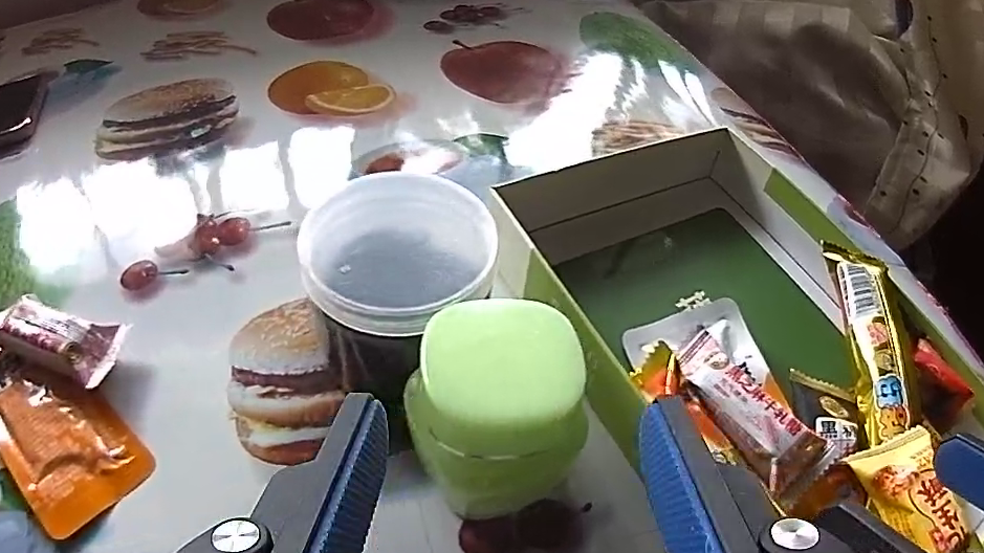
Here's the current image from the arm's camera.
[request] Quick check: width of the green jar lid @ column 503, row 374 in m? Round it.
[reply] 0.05
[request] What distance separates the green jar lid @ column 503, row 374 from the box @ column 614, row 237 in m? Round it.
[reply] 0.15
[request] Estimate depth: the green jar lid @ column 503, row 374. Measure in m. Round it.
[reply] 0.18
